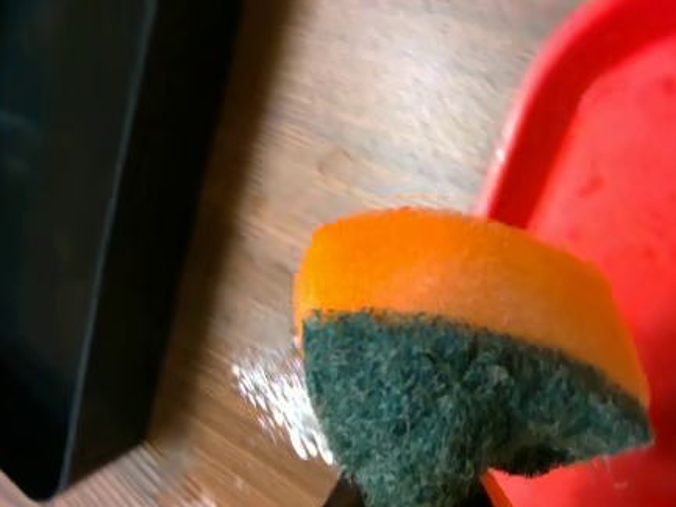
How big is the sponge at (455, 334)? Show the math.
True size ≈ 4.4 cm
Endpoints: (402, 210), (515, 474)
Apparent size = √((515 - 402)² + (474 - 210)²) = 287 px
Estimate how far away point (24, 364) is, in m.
0.292
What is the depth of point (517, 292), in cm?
7.1
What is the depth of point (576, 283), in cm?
7.9
